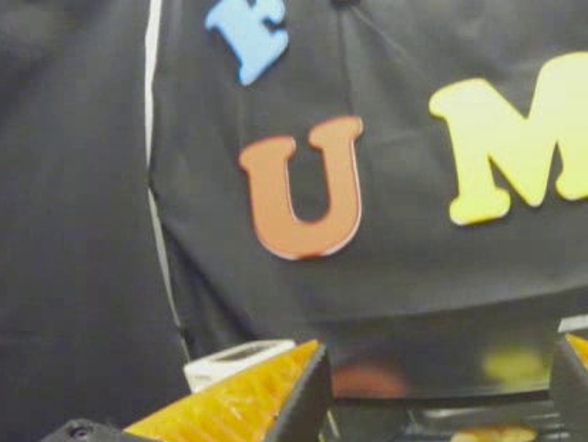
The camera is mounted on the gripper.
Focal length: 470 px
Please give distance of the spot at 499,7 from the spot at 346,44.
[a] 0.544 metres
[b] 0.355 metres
b
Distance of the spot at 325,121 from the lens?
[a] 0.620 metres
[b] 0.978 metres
b
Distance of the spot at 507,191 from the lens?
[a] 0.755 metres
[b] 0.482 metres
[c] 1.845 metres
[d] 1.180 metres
a
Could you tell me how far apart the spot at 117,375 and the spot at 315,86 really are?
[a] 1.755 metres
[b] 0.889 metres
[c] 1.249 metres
b
